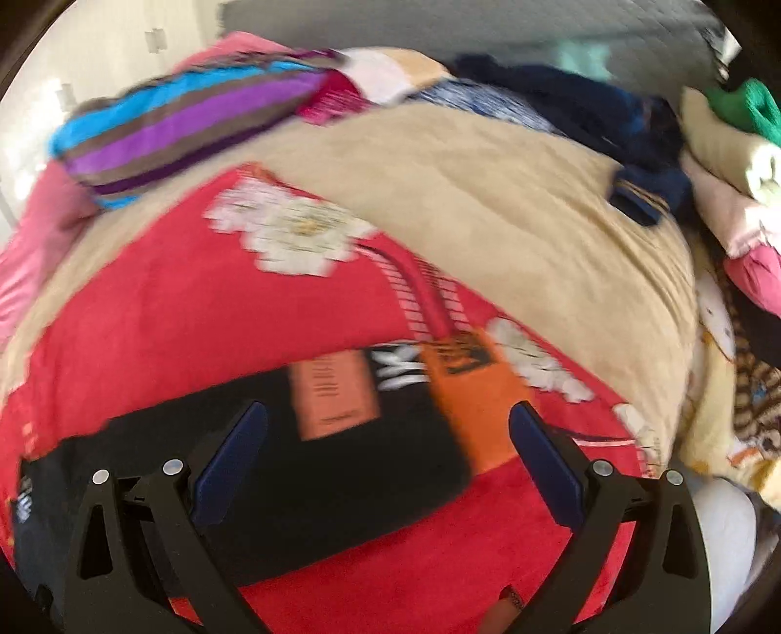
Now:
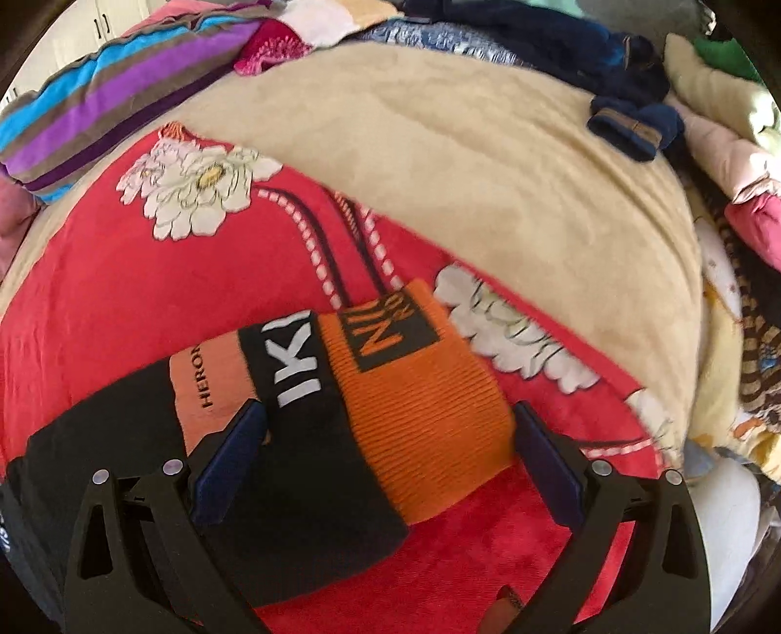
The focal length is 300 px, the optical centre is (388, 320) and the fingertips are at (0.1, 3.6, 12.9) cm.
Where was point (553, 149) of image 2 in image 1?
[577, 223]
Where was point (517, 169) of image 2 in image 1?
[547, 241]
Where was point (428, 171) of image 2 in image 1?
[481, 241]
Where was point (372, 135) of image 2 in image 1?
[437, 204]
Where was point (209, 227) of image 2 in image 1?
[317, 270]
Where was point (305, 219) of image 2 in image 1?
[396, 275]
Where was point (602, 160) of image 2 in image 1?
[614, 231]
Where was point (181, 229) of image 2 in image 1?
[291, 267]
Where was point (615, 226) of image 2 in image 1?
[618, 285]
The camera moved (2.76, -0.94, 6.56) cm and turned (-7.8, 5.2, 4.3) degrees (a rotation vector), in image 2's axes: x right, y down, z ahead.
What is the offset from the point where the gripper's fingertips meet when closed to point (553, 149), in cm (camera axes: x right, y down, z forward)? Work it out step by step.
Match in image 1: (577, 223)
Lens distortion: too large to triangulate
Estimated depth ≈ 19.8 cm
Right of the camera ≈ 14.3 cm
Down from the camera ≈ -14.8 cm
Offset = (right, down, depth) - fingertips = (14.3, -14.8, 19.8) - (0.1, 3.6, 12.9) = (14.2, -18.4, 6.9) cm
Between the fingers? no
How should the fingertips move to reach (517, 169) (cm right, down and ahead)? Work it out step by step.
Match in image 1: (547, 241)
Lens distortion: too large to triangulate
Estimated depth ≈ 18.3 cm
Right of the camera ≈ 9.4 cm
Down from the camera ≈ -11.0 cm
Offset = (right, down, depth) - fingertips = (9.4, -11.0, 18.3) - (0.1, 3.6, 12.9) = (9.3, -14.6, 5.4) cm
Between the fingers? no
